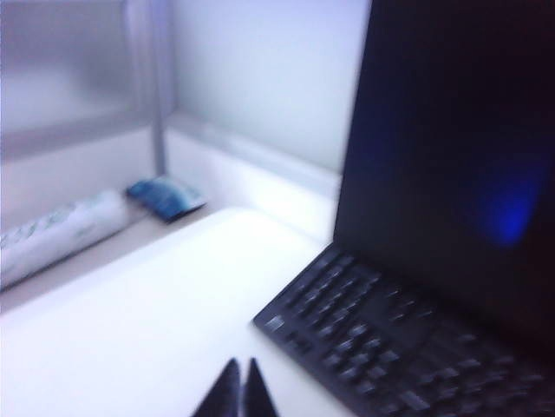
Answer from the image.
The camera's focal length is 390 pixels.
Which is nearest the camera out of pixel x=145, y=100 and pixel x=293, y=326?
Pixel x=293, y=326
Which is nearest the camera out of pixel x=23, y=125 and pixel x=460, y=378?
Pixel x=460, y=378
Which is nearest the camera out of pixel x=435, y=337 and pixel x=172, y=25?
Pixel x=435, y=337
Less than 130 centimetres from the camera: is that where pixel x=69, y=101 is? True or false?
True
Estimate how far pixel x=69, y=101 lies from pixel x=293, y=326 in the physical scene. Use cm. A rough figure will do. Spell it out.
Fifty-two centimetres
